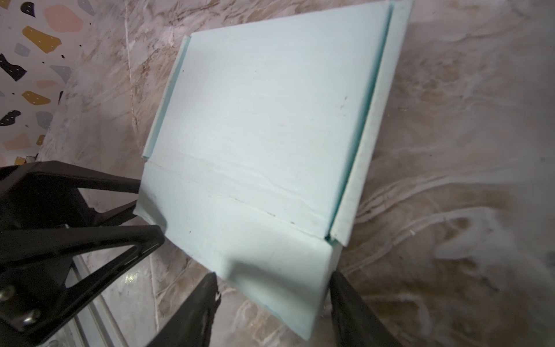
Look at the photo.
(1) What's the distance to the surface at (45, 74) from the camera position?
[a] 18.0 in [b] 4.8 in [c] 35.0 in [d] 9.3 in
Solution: [a]
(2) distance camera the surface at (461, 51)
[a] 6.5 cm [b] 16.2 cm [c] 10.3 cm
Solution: [c]
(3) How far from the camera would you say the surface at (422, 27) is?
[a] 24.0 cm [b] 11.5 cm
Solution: [b]
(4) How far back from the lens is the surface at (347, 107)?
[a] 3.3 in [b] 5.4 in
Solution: [a]
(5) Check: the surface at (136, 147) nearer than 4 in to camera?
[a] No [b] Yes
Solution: [a]
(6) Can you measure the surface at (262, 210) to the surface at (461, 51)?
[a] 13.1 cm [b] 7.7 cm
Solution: [a]
